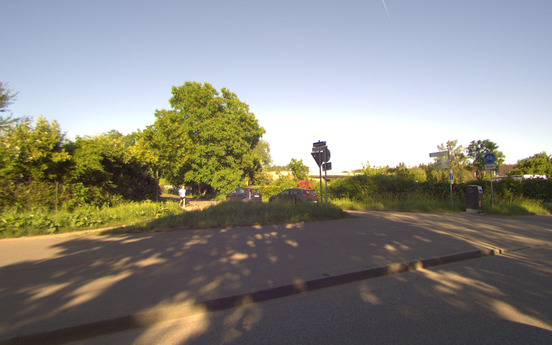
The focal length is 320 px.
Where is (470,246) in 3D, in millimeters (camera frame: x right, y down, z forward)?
(4498, 1639, 7506)

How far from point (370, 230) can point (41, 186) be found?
38.5 feet

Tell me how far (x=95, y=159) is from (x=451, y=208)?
1700 centimetres

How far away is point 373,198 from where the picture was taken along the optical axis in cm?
2125

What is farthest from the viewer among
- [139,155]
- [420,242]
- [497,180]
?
[497,180]

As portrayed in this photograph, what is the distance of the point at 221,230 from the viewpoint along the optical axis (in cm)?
874

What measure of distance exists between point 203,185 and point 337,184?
66.5 ft

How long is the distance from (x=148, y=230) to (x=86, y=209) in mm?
4325

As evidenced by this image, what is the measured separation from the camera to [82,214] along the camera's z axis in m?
10.6

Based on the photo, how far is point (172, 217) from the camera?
1008 centimetres

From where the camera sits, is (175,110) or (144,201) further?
(175,110)

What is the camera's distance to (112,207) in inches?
510

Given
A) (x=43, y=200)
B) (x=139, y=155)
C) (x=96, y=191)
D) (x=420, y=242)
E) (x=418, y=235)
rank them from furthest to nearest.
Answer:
(x=139, y=155)
(x=96, y=191)
(x=43, y=200)
(x=418, y=235)
(x=420, y=242)

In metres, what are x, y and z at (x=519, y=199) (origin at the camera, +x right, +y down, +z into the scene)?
(14.79, 1.56, 19.81)

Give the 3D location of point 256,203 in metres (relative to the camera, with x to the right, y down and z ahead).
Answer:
(-0.81, 1.20, 13.10)

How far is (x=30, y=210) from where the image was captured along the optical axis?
958 cm

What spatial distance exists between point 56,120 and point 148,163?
24.0 ft

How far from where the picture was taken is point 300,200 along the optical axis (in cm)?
1463

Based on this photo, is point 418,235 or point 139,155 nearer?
point 418,235

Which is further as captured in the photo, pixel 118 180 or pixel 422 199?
pixel 422 199

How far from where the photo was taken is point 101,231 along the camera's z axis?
26.6ft

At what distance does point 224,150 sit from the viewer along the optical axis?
129 feet

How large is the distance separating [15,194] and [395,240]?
40.5 ft
